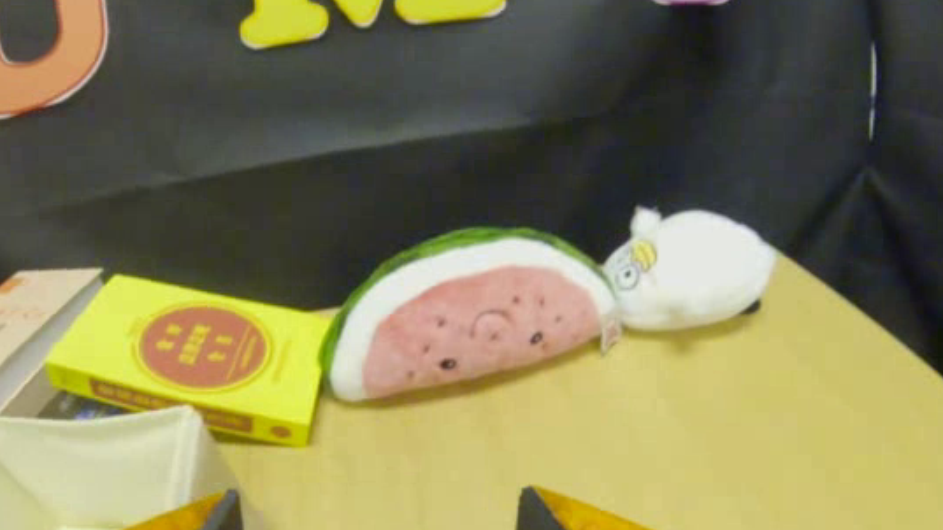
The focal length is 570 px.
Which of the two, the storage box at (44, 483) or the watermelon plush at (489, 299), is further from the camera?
The watermelon plush

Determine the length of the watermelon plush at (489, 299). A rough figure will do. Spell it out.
Twenty-eight centimetres

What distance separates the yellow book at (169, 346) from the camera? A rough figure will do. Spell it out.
Fifty-one centimetres

